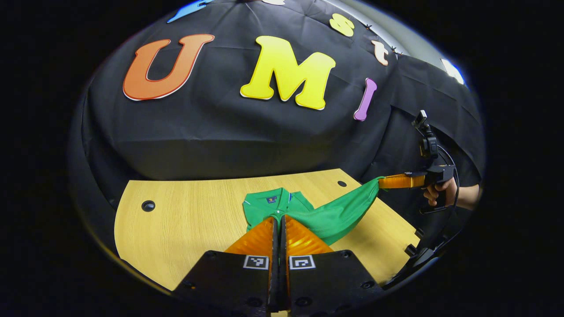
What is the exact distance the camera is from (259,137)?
0.473 metres

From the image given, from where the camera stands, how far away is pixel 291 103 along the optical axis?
457 millimetres

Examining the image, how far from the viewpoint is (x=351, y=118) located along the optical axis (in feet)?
1.967

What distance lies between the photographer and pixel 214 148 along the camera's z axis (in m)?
0.419

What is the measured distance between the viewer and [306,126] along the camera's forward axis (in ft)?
1.747

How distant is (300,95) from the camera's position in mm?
451

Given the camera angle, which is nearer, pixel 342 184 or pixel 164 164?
pixel 164 164

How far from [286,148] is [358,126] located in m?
0.446

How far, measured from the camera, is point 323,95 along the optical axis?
1.596 ft

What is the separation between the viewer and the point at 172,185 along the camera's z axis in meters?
0.385

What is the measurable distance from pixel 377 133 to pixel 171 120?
1085 mm

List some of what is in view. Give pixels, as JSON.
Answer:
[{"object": "green shirt", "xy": [308, 211]}]

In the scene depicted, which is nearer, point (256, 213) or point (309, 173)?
point (256, 213)

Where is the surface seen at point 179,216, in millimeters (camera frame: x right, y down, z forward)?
(-284, 178, 287)

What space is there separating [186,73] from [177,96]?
0.081m

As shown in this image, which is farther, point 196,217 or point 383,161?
point 383,161

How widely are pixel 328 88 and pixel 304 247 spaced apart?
0.594m

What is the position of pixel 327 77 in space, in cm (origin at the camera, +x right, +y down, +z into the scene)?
(18.4, -37.6, 44.6)
